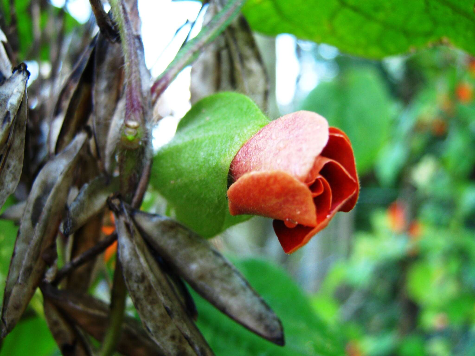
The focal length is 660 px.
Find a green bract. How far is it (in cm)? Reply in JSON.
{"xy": [205, 161], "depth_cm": 9.4}
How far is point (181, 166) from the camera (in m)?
0.098
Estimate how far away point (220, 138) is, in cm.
9.3
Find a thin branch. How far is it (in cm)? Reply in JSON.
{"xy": [84, 258], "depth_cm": 9.6}
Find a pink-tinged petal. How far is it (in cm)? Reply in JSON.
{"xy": [283, 146], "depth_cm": 8.1}
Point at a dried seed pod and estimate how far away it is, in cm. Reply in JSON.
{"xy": [209, 274], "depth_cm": 9.3}
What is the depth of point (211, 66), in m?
0.123
